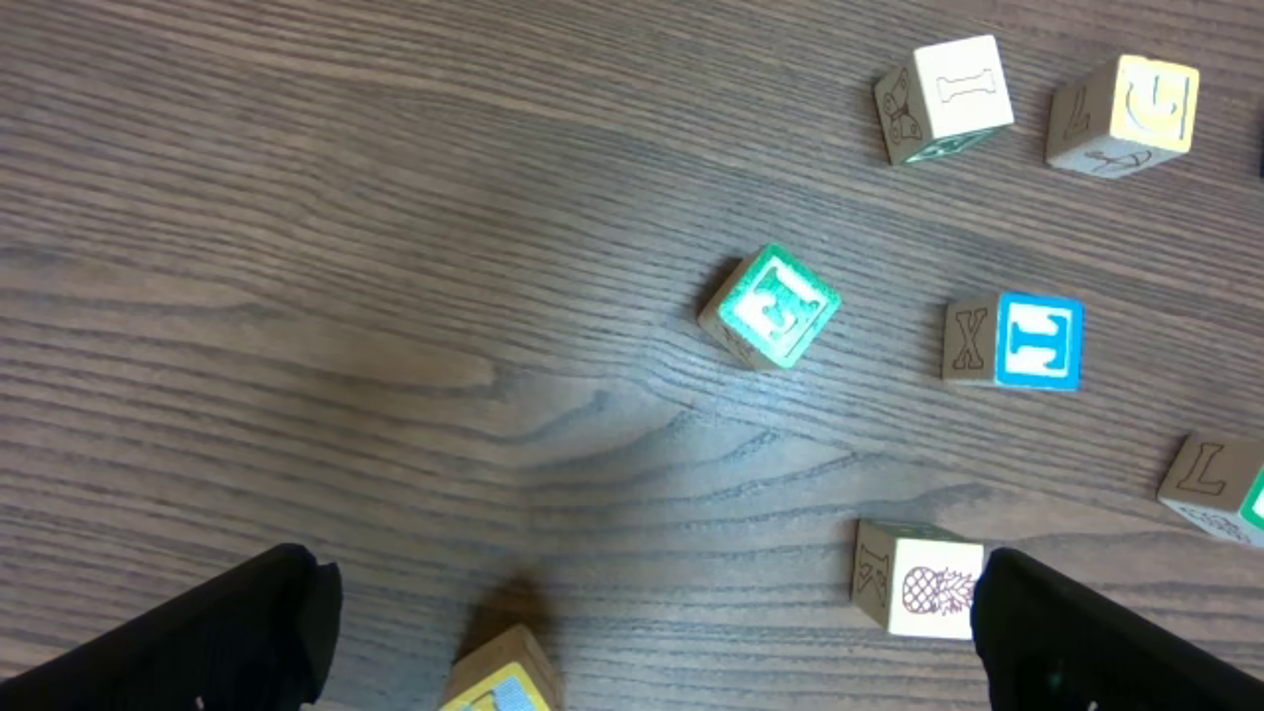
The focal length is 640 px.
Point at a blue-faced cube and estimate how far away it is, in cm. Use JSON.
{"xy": [1012, 332], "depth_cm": 21.0}
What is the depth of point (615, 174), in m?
0.230
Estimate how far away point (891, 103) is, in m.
0.230
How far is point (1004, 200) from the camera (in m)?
0.245
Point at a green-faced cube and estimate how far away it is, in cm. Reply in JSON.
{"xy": [771, 309], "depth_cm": 20.1}
